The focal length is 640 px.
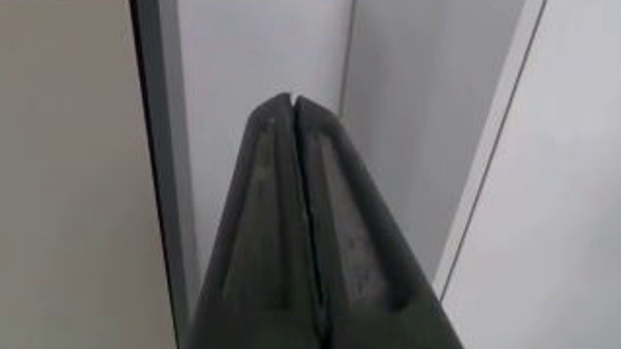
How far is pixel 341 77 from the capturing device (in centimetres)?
63.9

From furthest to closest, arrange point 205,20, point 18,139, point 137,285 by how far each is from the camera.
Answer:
point 205,20
point 137,285
point 18,139

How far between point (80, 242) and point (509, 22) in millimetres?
256

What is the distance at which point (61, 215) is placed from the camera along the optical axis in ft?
1.109

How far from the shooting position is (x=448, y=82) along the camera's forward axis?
1.255 feet

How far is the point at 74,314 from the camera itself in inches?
15.90

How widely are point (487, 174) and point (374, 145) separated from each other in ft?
0.591

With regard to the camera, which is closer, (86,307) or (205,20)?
(86,307)

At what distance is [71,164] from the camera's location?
0.315 meters

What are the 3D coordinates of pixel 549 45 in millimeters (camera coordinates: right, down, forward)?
(113, -62, 314)

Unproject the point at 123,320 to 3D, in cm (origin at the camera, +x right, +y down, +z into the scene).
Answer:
(-12.5, 9.7, 41.6)

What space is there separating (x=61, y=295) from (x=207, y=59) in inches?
11.27

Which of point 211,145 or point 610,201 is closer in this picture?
point 610,201

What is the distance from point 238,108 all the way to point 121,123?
1.135 ft

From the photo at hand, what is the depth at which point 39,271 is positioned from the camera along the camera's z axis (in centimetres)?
36.7

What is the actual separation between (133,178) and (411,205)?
0.217 metres

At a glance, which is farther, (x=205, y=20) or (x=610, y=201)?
(x=205, y=20)

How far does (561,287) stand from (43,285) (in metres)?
0.352

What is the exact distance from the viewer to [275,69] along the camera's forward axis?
61.8 centimetres

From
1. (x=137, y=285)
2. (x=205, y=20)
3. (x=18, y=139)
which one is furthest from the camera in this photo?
(x=205, y=20)

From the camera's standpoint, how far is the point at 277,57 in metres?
0.609

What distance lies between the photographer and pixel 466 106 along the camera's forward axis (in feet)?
1.188

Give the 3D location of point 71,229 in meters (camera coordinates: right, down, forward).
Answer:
(-0.135, 0.031, 0.347)
